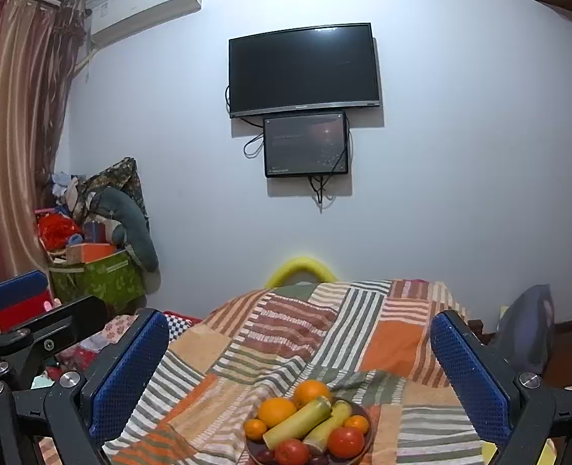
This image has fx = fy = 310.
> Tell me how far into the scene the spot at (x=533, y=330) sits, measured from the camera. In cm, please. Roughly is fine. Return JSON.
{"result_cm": 108}
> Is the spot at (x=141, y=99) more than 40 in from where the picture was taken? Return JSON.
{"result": true}
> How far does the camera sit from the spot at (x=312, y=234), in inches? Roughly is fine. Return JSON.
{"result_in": 61}
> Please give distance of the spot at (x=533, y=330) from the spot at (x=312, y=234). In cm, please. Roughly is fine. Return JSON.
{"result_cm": 123}
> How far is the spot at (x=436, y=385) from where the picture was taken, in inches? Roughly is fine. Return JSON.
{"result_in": 21}
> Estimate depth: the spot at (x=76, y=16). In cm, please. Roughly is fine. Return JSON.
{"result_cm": 147}
